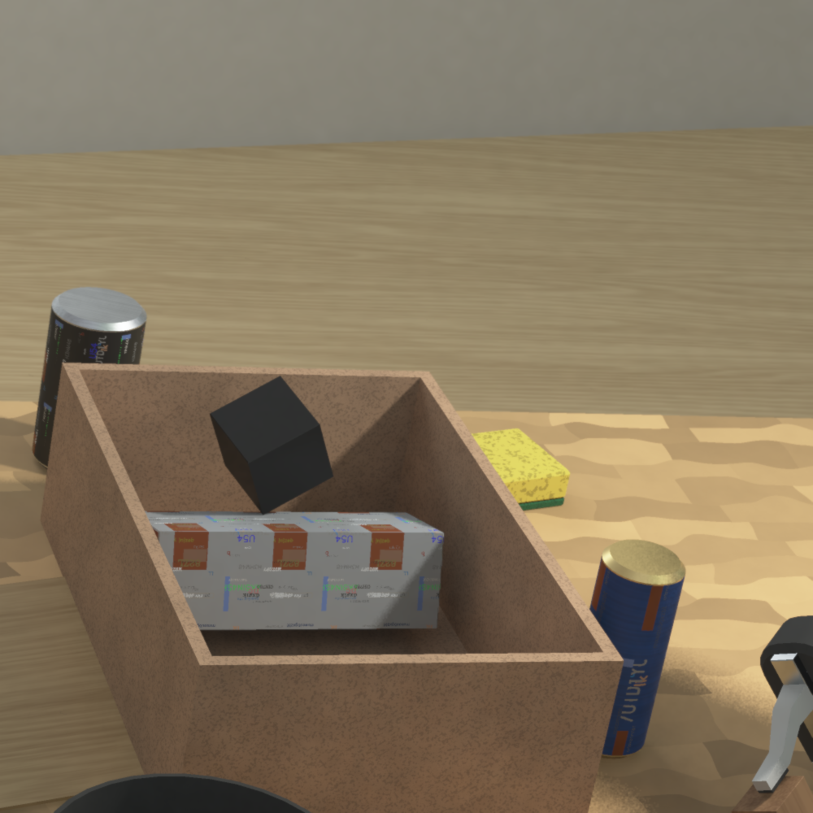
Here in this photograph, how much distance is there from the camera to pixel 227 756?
69.83 inches

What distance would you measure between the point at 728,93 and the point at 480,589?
3.168 meters

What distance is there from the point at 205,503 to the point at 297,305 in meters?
2.054

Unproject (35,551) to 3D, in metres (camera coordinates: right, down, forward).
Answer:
(-0.248, 0.097, 2.068)

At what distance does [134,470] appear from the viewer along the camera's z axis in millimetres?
2101

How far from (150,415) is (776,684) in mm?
560

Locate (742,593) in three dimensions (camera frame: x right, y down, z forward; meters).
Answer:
(0.238, 0.133, 2.191)

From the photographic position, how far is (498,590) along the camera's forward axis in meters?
1.991

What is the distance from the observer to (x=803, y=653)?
65.69 inches

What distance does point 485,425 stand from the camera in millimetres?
2365

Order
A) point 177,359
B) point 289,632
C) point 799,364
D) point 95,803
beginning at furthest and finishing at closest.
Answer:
1. point 799,364
2. point 177,359
3. point 289,632
4. point 95,803

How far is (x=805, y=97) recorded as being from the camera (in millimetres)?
5175

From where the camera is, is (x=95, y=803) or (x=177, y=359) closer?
(x=95, y=803)

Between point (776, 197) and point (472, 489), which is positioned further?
point (776, 197)

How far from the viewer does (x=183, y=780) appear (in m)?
1.681

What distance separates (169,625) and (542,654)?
0.219m

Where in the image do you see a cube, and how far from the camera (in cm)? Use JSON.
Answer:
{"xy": [271, 445], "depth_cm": 199.5}

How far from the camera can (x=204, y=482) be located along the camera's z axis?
212.2 centimetres

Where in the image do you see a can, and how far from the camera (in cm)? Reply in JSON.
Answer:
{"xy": [636, 631], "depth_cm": 191.3}
